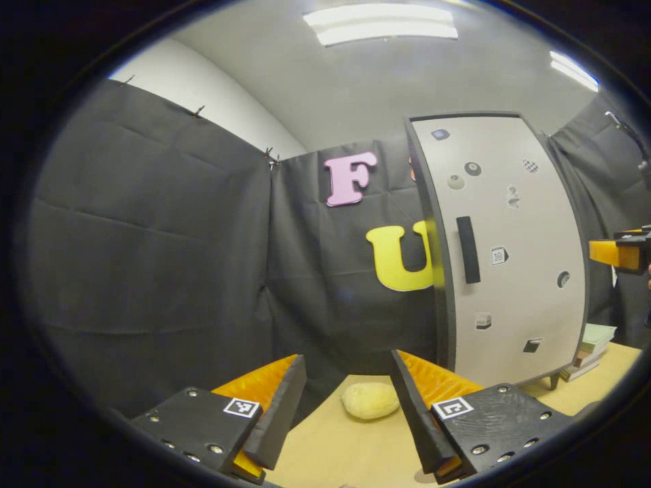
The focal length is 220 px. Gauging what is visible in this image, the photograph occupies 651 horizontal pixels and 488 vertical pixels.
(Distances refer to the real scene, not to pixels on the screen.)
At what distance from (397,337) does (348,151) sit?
1158mm

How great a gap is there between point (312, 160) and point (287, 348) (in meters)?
1.207

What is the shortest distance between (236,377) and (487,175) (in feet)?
3.830

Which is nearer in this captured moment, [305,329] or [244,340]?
[244,340]

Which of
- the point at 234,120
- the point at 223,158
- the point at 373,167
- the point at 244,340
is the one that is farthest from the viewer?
the point at 234,120

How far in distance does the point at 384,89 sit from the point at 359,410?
2.770 metres

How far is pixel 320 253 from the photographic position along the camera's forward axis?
1.038 metres

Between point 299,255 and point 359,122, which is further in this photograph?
point 359,122

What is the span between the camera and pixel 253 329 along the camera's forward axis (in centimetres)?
90.1

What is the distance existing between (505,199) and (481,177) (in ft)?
0.276

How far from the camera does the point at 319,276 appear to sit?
101.8 cm

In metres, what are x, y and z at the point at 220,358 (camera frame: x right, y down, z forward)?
(-0.433, 0.509, 0.675)

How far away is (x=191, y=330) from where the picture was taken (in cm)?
62.0

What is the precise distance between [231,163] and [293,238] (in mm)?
581

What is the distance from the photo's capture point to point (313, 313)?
3.229 ft

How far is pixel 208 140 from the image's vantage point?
2.820ft

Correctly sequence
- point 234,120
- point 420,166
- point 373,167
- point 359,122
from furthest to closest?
point 359,122
point 234,120
point 373,167
point 420,166

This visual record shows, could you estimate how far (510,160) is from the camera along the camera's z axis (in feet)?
1.176

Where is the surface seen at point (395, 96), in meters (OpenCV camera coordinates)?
(0.704, -1.854, 1.771)

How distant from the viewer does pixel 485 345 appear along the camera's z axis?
12.93 inches

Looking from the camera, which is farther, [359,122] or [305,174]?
[359,122]

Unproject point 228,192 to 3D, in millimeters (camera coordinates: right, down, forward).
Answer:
(-483, -287, 966)

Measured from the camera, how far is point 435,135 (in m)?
0.466
